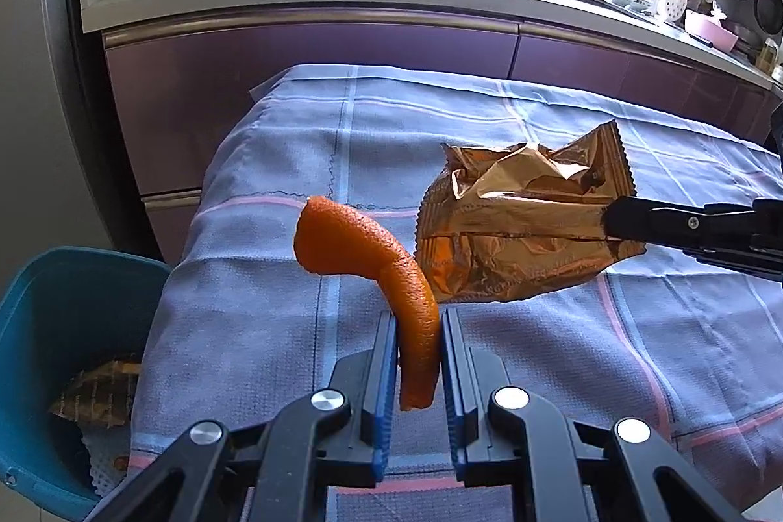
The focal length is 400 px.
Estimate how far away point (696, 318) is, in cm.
21.7
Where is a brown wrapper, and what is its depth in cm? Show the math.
Pixel: (510, 224)
Edge pixels: (416, 232), (609, 203)
Span in pixels = sqrt((609 - 416)^2 + (232 - 203)^2) = 195 px
Real span ≈ 8.9 cm
Distance = focal length * real span / span in pixels = 400 * 8.9 / 195 = 18.3 cm
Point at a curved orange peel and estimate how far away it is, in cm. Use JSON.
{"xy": [337, 239], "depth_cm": 13.5}
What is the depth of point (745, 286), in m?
0.249
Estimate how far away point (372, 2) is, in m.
0.557
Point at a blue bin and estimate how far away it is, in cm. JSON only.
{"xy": [99, 289], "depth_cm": 25.4}
